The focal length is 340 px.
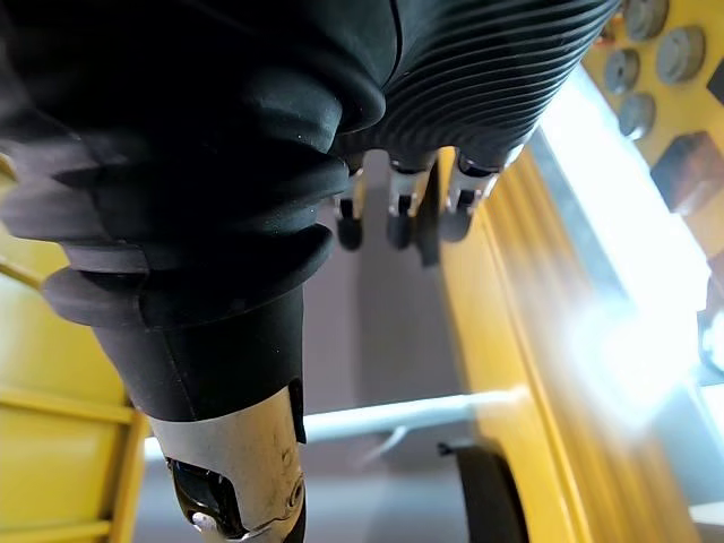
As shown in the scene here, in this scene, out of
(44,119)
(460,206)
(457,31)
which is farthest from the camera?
(460,206)

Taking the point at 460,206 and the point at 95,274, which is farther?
the point at 460,206

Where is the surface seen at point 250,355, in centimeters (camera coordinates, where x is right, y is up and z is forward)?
(-2.2, -1.5, 7.1)

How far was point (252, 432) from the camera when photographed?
80 millimetres

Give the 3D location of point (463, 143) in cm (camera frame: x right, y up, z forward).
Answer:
(3.7, 4.8, 11.5)

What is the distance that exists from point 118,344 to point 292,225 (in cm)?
4.2

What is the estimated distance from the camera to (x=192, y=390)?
7.1cm

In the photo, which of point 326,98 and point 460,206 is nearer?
point 326,98

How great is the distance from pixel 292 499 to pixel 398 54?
0.376ft

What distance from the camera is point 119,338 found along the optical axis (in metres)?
0.07

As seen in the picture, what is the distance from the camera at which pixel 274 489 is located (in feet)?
0.30

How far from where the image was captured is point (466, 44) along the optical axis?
0.233 ft

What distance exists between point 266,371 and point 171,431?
2.6cm

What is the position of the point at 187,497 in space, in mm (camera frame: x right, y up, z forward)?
(-43, -55, 88)

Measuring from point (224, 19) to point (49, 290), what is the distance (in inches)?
2.31

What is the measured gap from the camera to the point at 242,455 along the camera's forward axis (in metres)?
0.08

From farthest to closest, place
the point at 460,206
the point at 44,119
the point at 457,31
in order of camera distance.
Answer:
the point at 460,206 → the point at 457,31 → the point at 44,119

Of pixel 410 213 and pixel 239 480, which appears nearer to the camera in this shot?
pixel 239 480

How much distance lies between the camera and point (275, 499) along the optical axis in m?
0.09

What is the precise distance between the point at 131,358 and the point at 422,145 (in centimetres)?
9.7

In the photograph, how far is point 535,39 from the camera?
0.243 feet

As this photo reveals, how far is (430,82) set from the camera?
8.1 centimetres

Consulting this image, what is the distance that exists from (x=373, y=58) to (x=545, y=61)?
0.05m
